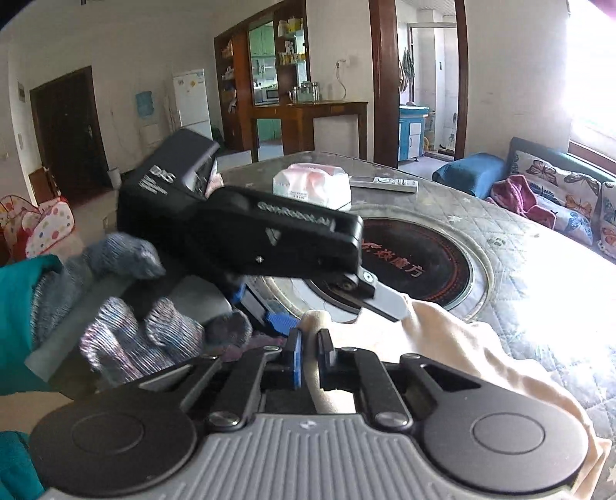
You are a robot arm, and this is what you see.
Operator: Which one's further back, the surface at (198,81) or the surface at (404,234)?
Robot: the surface at (198,81)
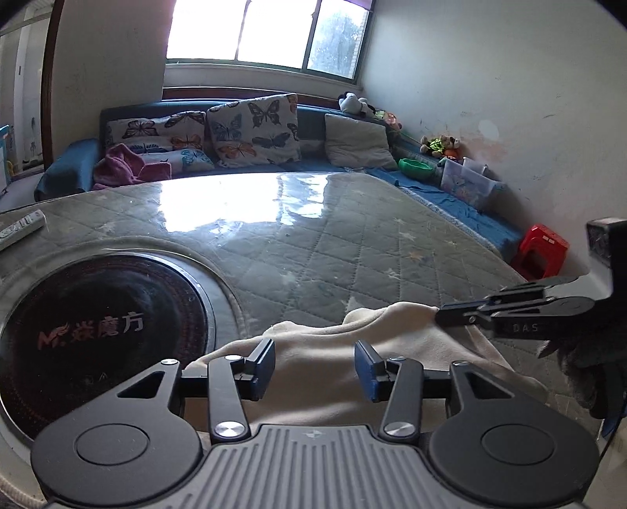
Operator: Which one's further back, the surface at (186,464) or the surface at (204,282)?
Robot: the surface at (204,282)
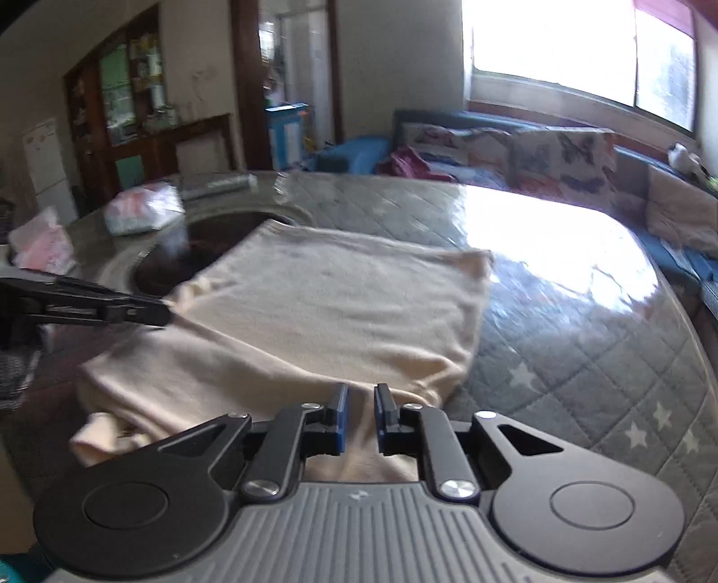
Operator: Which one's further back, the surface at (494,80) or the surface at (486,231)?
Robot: the surface at (494,80)
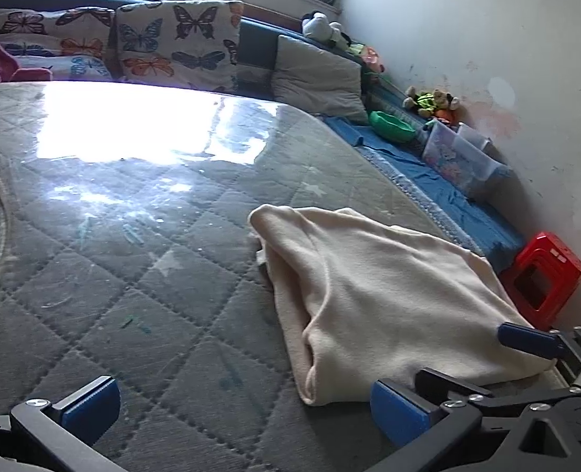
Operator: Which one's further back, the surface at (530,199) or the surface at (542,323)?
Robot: the surface at (530,199)
